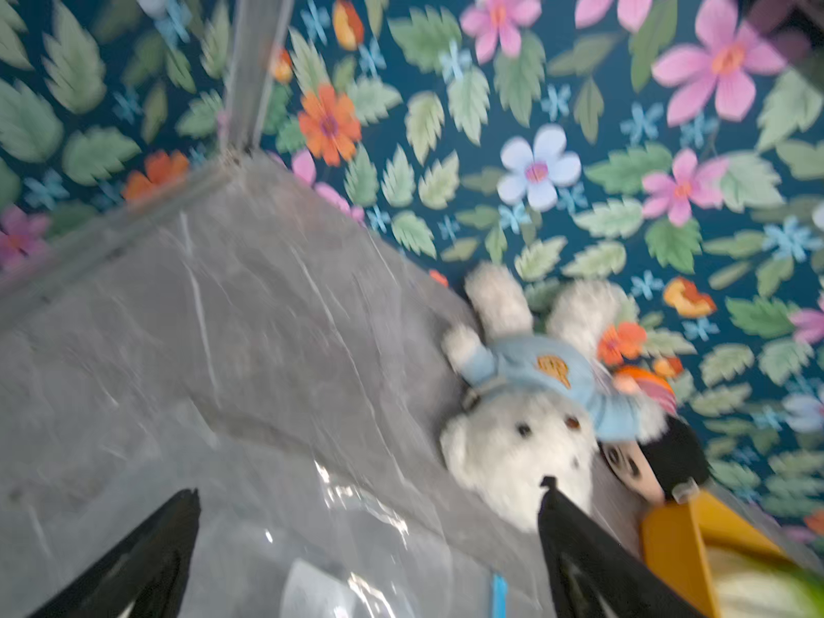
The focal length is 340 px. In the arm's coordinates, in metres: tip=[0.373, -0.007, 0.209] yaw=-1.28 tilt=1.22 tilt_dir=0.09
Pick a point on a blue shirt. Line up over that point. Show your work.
Blue shirt: at (527, 363)
Going straight down, the gripper lands at: (231, 574)
Gap right in the image ≈ 0.246 m
Gap up in the image ≈ 0.178 m
Image right, in the arm's axes = (cos(yaw), sin(yaw)) = (cos(-1.28), sin(-1.28)) = (0.287, -0.958)
Image up, in the arm's axes = (-sin(yaw), cos(yaw)) = (0.958, 0.287)
Move = gap right · image right + gap up · image up = 0.246 · (0.287, -0.958) + 0.178 · (0.958, 0.287) = (0.241, -0.185) m
Target = tip + move = (0.373, -0.007) + (0.241, -0.185) = (0.614, -0.192) m
Length of the move = √(0.241² + (-0.185)²) = 0.304 m
Lined up before moving (within 0.02 m)? 0.304 ≥ 0.02, so no
